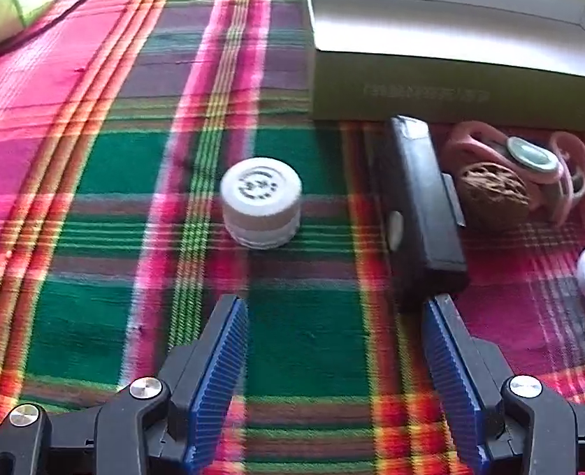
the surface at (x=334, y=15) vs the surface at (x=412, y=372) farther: the surface at (x=334, y=15)
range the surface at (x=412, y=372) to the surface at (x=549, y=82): 6 inches
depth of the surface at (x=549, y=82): 6 inches
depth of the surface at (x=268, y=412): 5 inches
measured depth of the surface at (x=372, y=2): 10 inches
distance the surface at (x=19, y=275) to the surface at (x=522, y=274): 7 inches
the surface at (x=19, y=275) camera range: 5 inches
